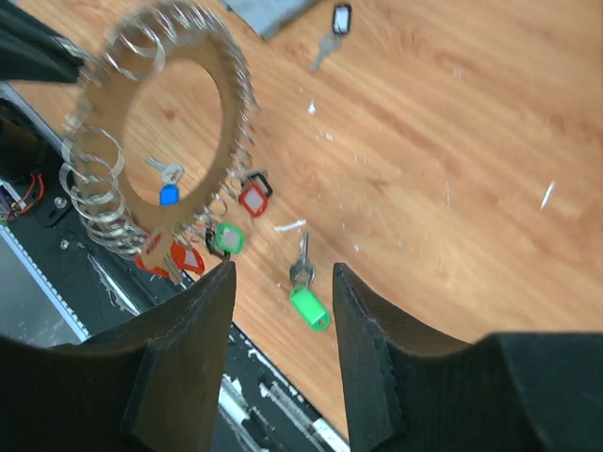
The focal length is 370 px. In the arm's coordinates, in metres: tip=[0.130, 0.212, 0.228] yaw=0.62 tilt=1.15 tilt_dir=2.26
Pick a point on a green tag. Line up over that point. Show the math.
Green tag: at (308, 298)
Spot straight below the gripper: (328, 304)
Offset right in the picture ~ -0.017 m
Offset up in the picture ~ 0.005 m
Picture right, in the arm's axes = (cos(yaw), sin(yaw)) = (cos(0.62), sin(0.62)) = (0.814, 0.581)
Picture up, in the arm's axes = (-sin(yaw), cos(yaw)) = (-0.581, 0.814)
Move = offset right * picture right + offset up * picture up = -0.017 * (0.814, 0.581) + 0.005 * (-0.581, 0.814) = (-0.017, -0.006) m
Goal = tip + move = (0.130, 0.212) + (-0.017, -0.006) = (0.113, 0.206) m
Length of the move = sqrt((-0.017)**2 + (-0.006)**2) = 0.018 m
Lined up to begin with (within 0.02 m)? 0.018 < 0.02, so yes
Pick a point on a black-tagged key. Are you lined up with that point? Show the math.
Black-tagged key: at (335, 25)
Spot straight below the gripper: (328, 304)
Offset right in the picture ~ 0.018 m
Offset up in the picture ~ 0.320 m
Picture right, in the arm's axes = (cos(yaw), sin(yaw)) = (cos(0.62), sin(0.62)) = (0.814, 0.581)
Picture up, in the arm's axes = (-sin(yaw), cos(yaw)) = (-0.581, 0.814)
Move = offset right * picture right + offset up * picture up = 0.018 * (0.814, 0.581) + 0.320 * (-0.581, 0.814) = (-0.171, 0.271) m
Goal = tip + move = (0.130, 0.212) + (-0.171, 0.271) = (-0.041, 0.483) m
Length of the move = sqrt((-0.171)**2 + 0.271**2) = 0.320 m
Lined up (within 0.02 m)? 0.320 >= 0.02, so no
